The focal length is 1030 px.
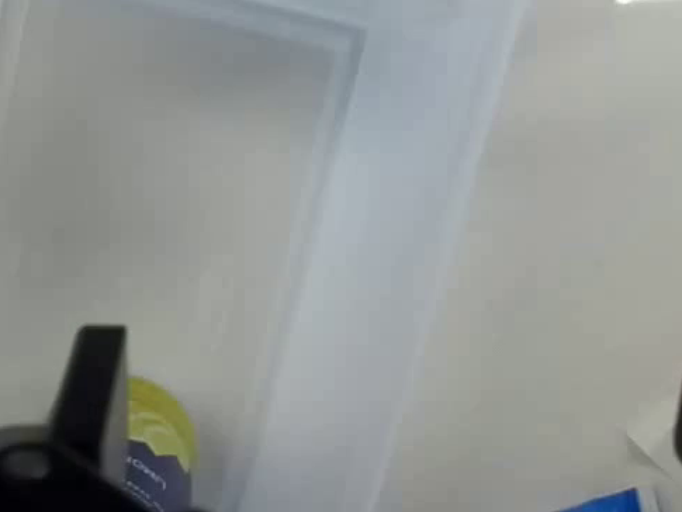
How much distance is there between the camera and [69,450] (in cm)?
11.6

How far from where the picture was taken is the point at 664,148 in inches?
14.31

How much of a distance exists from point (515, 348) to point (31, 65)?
0.642ft

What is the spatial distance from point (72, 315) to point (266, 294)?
70 mm

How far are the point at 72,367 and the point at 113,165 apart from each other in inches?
8.77

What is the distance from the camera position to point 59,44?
34.0 cm

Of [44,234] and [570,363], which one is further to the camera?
[570,363]

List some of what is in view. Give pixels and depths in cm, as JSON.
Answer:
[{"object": "can", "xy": [161, 443], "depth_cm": 34.1}]

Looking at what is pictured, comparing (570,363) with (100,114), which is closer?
(100,114)

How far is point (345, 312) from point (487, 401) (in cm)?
6.1

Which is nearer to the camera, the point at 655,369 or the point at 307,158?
the point at 307,158

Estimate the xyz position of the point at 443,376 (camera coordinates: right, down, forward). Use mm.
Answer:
(36, 43, 377)

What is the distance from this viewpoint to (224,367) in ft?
1.215

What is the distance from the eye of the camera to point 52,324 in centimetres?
36.2

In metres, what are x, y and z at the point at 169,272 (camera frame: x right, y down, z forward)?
(-0.061, 0.006, 0.361)

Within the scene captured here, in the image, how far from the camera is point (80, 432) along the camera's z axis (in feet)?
0.401

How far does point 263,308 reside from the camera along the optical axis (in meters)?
0.366

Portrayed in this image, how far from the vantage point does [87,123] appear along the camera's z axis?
346 mm
